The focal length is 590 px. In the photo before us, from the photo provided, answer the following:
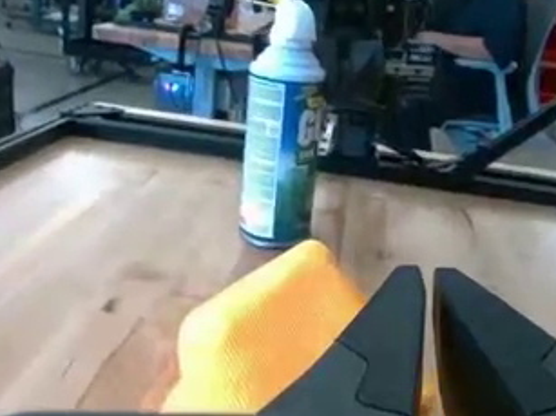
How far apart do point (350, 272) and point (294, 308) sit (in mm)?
225

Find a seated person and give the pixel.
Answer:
(488, 6)

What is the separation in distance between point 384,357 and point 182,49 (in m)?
2.377

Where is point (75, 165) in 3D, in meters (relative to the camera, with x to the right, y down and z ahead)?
(-0.224, -0.049, 0.703)

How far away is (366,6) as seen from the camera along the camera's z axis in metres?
0.532

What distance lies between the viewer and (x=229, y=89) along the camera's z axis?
8.237 feet

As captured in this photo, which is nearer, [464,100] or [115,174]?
[115,174]

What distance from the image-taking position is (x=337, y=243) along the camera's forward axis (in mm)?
573

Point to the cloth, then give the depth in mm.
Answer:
(265, 333), 294 mm

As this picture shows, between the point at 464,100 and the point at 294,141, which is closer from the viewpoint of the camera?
the point at 294,141

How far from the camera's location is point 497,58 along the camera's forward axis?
2433 millimetres

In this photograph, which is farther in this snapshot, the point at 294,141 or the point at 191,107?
the point at 191,107

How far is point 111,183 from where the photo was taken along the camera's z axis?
66.0cm

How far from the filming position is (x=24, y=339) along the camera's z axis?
0.400m

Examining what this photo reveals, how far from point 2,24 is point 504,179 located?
5183mm

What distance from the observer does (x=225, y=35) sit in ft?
7.787

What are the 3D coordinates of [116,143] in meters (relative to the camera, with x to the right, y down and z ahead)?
(-0.202, -0.083, 0.792)

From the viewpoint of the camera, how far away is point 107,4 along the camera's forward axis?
478.0 centimetres

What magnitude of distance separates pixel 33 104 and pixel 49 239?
352.3cm
